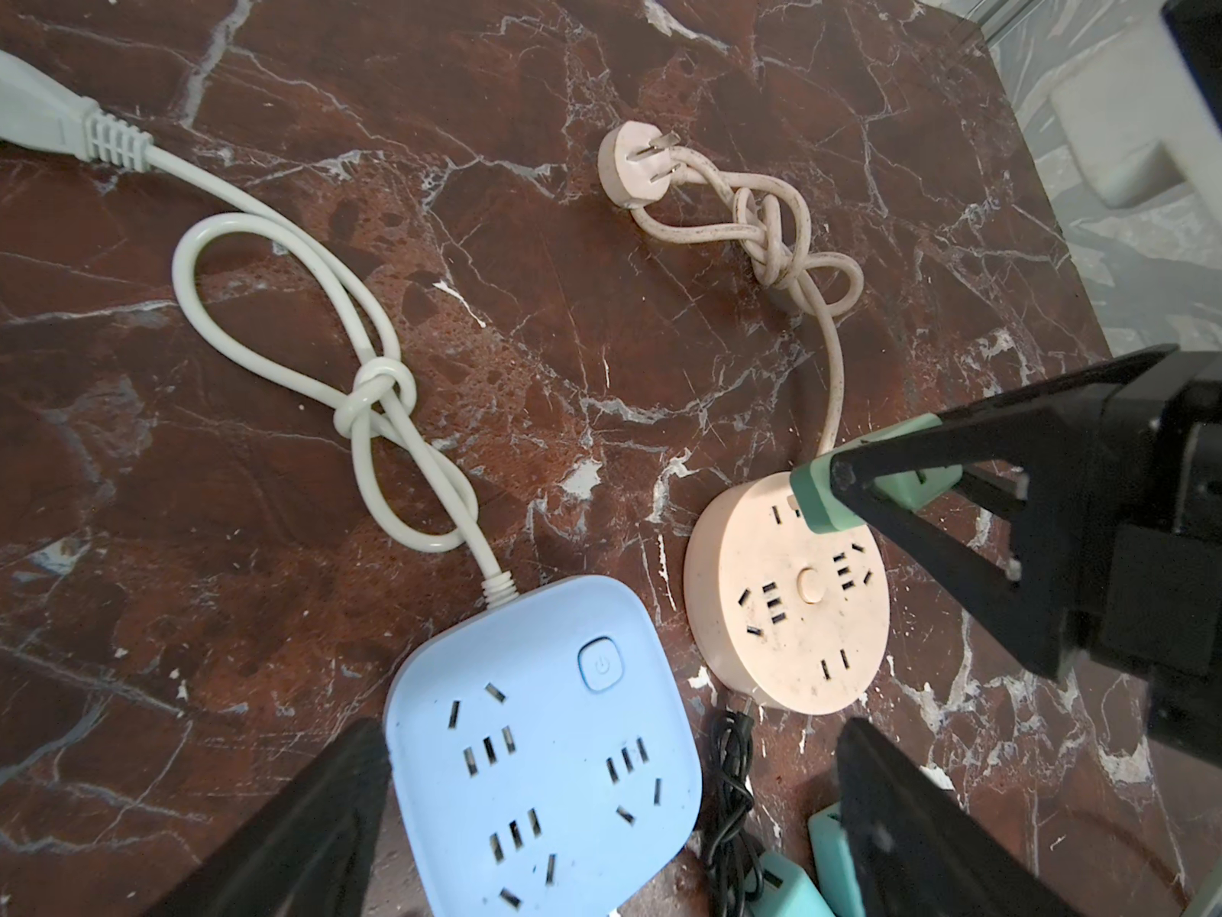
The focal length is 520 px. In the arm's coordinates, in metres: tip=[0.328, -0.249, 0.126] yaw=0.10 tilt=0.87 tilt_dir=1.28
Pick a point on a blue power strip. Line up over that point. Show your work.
Blue power strip: pixel (518, 793)
Spot straight below the gripper: (501, 704)
Gap right in the image: about 0.007 m
Gap up in the image: about -0.025 m
Image right, in the arm's axes = (cos(yaw), sin(yaw)) = (cos(0.10), sin(0.10)) = (0.995, 0.100)
Image up, in the arm's axes = (-sin(yaw), cos(yaw)) = (-0.100, 0.995)
Move = gap right * image right + gap up * image up = 0.007 * (0.995, 0.100) + (-0.025) * (-0.100, 0.995) = (0.009, -0.024) m
Target = tip + move = (0.328, -0.249) + (0.009, -0.024) = (0.337, -0.273) m
Length of the move = sqrt(0.009^2 + (-0.024)^2) = 0.026 m
Lined up to begin with (within 0.02 m)? 0.026 >= 0.02, so no
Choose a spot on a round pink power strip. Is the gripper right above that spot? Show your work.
Round pink power strip: pixel (787, 604)
Spot straight below the gripper: (501, 704)
Gap right in the image: about 0.125 m
Gap up in the image: about 0.032 m
Image right, in the arm's axes = (cos(yaw), sin(yaw)) = (cos(0.10), sin(0.10)) = (0.995, 0.100)
Image up, in the arm's axes = (-sin(yaw), cos(yaw)) = (-0.100, 0.995)
Move = gap right * image right + gap up * image up = 0.125 * (0.995, 0.100) + 0.032 * (-0.100, 0.995) = (0.121, 0.044) m
Target = tip + move = (0.328, -0.249) + (0.121, 0.044) = (0.449, -0.205) m
Length of the move = sqrt(0.121^2 + 0.044^2) = 0.129 m
Lined up (within 0.02 m)? 0.129 >= 0.02, so no
